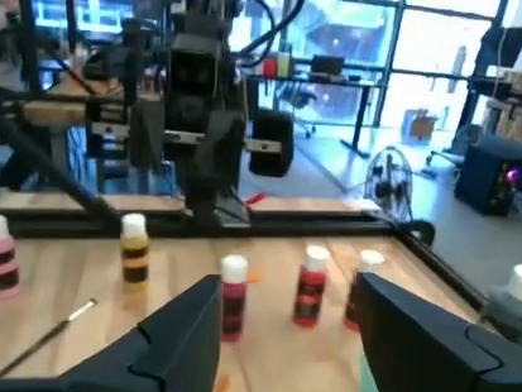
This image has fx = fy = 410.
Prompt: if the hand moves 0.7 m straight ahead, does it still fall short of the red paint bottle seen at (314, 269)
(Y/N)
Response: N.

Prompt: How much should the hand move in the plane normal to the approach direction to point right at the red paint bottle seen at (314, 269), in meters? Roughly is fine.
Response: Right: 0.05 m / down: 0.16 m.

